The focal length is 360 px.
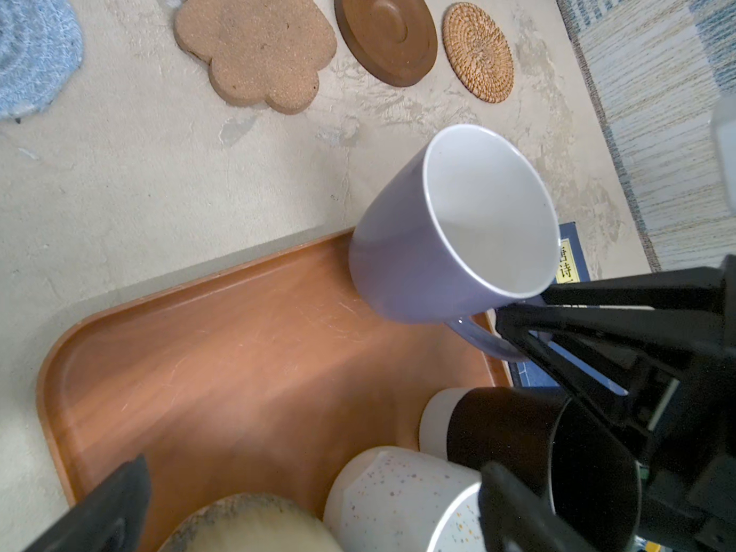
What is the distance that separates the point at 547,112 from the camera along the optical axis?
483mm

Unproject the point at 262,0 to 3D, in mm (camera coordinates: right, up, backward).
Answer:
(-80, 192, -259)

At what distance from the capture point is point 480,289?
171 millimetres

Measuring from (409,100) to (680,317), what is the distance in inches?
10.34

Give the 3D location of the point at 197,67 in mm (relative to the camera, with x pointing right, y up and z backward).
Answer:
(-116, 132, -227)

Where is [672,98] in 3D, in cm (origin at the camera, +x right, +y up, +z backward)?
(39.5, 22.0, -54.8)

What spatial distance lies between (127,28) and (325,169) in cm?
15.1

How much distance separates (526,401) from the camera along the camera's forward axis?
0.738 ft

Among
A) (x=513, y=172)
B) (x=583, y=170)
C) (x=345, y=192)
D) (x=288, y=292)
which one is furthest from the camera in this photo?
(x=583, y=170)

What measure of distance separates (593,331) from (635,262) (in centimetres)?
45.1

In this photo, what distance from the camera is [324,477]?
22.9 centimetres

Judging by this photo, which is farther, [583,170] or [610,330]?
[583,170]

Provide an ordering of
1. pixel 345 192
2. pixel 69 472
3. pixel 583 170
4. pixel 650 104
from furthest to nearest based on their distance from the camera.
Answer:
pixel 650 104
pixel 583 170
pixel 345 192
pixel 69 472

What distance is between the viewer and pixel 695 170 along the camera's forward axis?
1.818 ft

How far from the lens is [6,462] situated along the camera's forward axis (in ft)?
0.462

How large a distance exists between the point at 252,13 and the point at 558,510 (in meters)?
0.374

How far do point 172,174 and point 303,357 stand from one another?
13.6 centimetres

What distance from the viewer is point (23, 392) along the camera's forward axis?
0.487ft

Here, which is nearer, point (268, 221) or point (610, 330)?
point (610, 330)

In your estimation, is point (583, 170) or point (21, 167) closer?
point (21, 167)

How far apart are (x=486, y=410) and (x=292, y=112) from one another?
0.233 metres

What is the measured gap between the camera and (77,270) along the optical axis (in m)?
0.169

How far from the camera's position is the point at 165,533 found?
17.2cm
